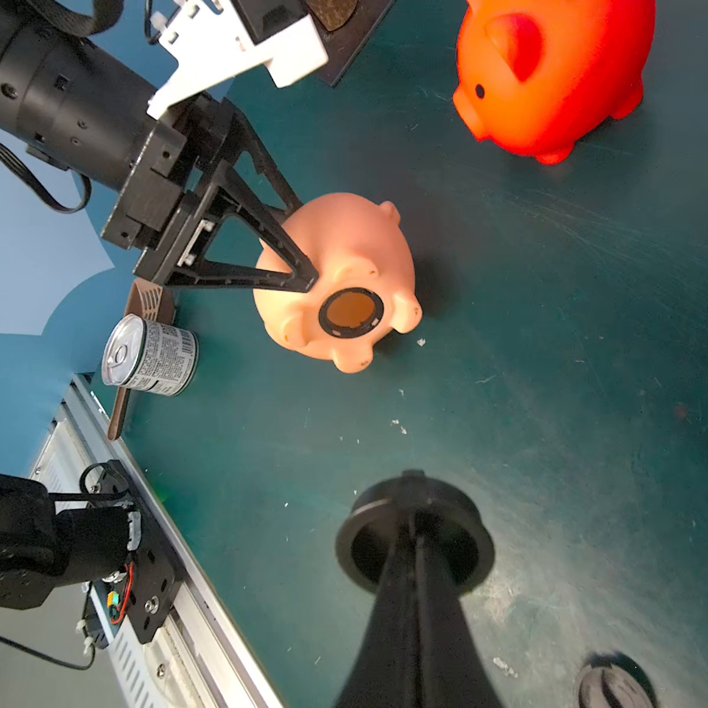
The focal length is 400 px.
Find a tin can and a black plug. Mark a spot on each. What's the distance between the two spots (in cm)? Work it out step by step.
Tin can: at (148, 356), depth ~ 41.9 cm
Black plug: at (367, 551), depth ~ 10.0 cm
Gap in the image plane ~ 26.2 cm
Depth gap = 41.9 - 10.0 = 31.9 cm
Straight-line distance = sqrt(gap in the image plane**2 + depth gap**2) = sqrt(26.2**2 + 31.9**2) = 41.3 cm
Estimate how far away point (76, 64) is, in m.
0.185
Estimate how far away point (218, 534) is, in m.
0.368
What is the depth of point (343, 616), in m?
0.282
